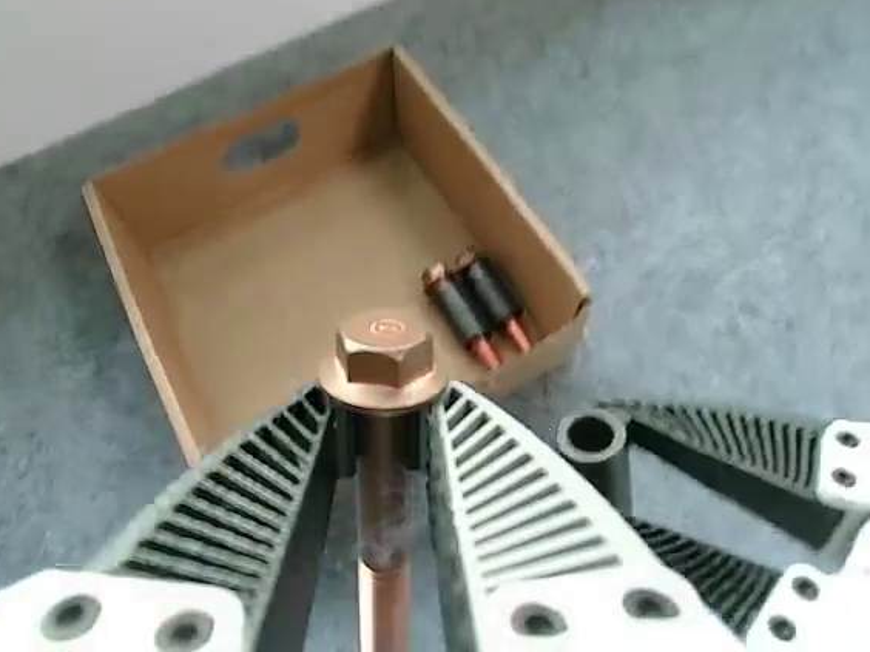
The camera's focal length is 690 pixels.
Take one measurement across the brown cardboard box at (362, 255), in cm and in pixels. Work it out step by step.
Physical size: about 18.3 cm
Endpoints: (142, 349), (514, 192)
Size in the image = sqrt((514 - 142)^2 + (349 - 192)^2) = 404 px
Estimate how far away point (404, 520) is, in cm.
11.9
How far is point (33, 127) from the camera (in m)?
0.43
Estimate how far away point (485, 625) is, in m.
0.07
